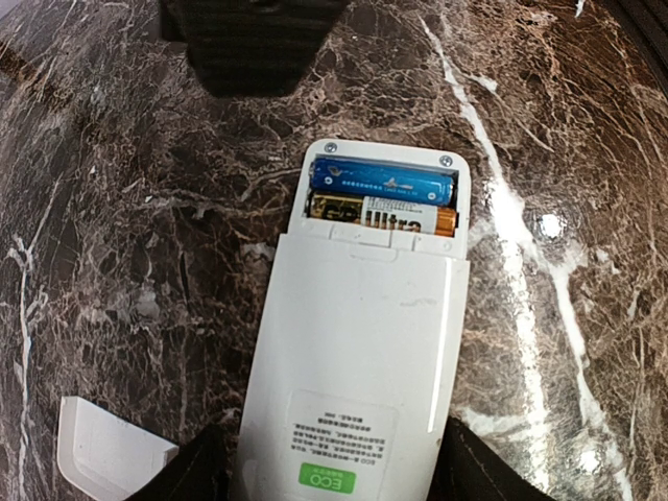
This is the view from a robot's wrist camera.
### What advance is still needed to bring the fingertips level with the blue battery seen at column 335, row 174?
Approximately 4.5 centimeters.

### Work out how much the end effector should move sideways and vertically to point at the blue battery.
Right: 0.0 centimeters, then up: 6.5 centimeters.

